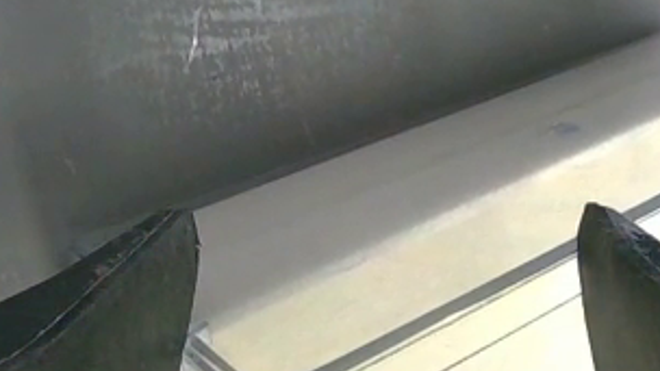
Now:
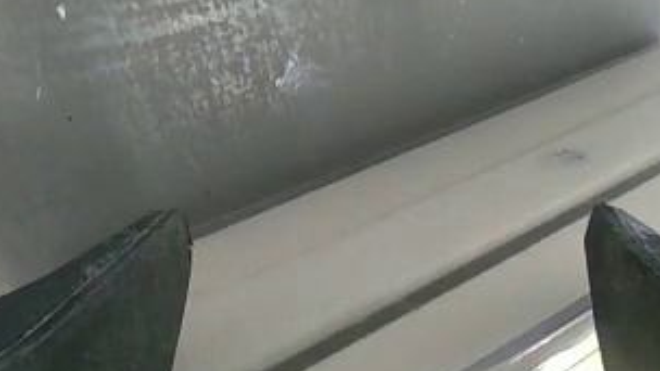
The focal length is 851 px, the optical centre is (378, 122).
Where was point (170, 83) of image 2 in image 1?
[298, 59]
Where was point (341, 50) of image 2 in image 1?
[441, 54]
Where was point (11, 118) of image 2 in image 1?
[169, 70]
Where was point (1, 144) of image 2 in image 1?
[158, 91]
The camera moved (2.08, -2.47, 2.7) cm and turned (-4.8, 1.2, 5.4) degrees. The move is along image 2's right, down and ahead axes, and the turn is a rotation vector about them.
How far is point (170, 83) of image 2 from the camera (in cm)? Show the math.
Match in image 1: (298, 59)
Lens distortion: small
With the camera's turn undone = (298, 59) rotated by (4.8, -1.2, -5.4) degrees = (270, -5)
Shift in x = 270 - 170 = 100 px
Pixels from centre = 270 - 378 = -108 px
Depth = (focal length * move right - pixels from centre * move ahead) / shift = (851 * 2.08 - (-108) * 2.7) / 100 = (1770.08 - (-291.6)) / 100 = 2061.68 / 100 = 20.6 cm
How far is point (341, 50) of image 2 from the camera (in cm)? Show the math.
Match in image 1: (441, 54)
Lens distortion: small
With the camera's turn undone = (441, 54) rotated by (4.8, -1.2, -5.4) degrees = (414, -23)
Shift in x = 414 - 341 = 73 px
Pixels from centre = 414 - 378 = 36 px
Depth = (focal length * move right - pixels from centre * move ahead) / shift = (851 * 2.08 - 36 * 2.7) / 73 = (1770.08 - 97.2) / 73 = 1672.88 / 73 = 22.9 cm
